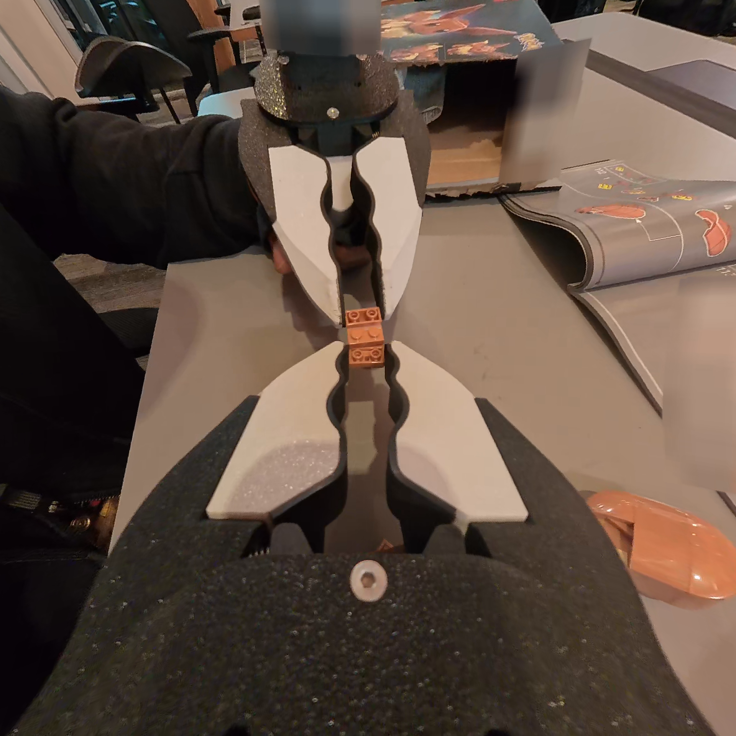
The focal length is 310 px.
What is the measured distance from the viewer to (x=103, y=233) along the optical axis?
0.903 ft

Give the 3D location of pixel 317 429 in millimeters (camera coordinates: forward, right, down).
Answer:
(83, -13, 17)

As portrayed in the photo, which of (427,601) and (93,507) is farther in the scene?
(93,507)

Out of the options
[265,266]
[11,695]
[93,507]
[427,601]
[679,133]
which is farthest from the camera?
[679,133]

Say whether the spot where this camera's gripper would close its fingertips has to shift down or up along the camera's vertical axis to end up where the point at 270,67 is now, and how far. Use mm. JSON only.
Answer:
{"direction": "up", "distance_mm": 141}

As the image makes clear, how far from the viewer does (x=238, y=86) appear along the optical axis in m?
1.59

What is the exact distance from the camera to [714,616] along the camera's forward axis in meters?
0.12

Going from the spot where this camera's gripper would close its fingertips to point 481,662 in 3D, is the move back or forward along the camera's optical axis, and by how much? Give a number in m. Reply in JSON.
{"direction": "back", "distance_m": 0.102}

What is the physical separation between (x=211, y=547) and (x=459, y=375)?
0.17m

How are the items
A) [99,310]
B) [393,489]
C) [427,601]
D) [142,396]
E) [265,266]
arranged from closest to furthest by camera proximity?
1. [427,601]
2. [393,489]
3. [142,396]
4. [265,266]
5. [99,310]

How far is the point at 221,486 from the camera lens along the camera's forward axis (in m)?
0.07

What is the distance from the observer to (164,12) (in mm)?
1418

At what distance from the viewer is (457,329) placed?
0.708 feet

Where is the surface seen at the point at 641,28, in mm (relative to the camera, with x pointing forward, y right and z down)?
(495, 438, -543)

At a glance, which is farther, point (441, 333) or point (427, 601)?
point (441, 333)

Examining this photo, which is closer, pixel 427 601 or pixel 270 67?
pixel 427 601

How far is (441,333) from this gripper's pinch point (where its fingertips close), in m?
0.09

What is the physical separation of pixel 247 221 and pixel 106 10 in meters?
3.05

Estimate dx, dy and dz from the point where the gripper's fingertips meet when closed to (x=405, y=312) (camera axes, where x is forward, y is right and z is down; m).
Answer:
(0.084, 0.028, -0.031)

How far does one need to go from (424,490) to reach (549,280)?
8.84 inches

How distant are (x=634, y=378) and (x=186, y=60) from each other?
2244 millimetres

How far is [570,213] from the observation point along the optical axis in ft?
0.73

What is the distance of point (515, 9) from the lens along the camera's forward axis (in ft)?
1.17

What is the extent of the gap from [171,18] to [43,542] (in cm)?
228.2

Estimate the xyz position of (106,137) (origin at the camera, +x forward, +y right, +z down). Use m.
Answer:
(0.248, -0.210, -0.185)

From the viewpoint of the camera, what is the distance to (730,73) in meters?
0.38

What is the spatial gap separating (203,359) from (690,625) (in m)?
0.29
